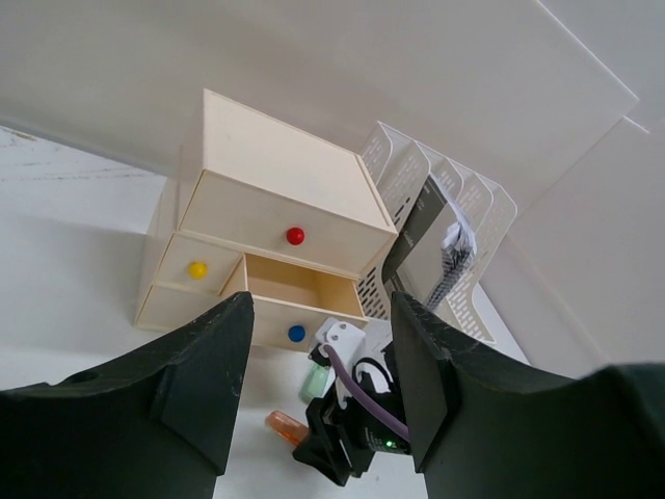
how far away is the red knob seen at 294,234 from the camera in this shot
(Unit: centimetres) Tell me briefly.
42 centimetres from the camera.
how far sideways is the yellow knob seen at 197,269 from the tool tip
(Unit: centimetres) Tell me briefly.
14 centimetres left, more or less.
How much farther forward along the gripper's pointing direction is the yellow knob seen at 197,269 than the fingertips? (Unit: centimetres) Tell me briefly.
About 18 centimetres along the axis.
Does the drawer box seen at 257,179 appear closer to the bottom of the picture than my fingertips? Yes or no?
No.
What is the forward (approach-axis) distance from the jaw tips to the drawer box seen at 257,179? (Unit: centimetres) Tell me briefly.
The drawer box seen at 257,179 is 22 centimetres ahead.
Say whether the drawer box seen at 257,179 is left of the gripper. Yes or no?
yes
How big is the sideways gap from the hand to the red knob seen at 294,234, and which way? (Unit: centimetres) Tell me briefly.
Roughly 4 centimetres left.
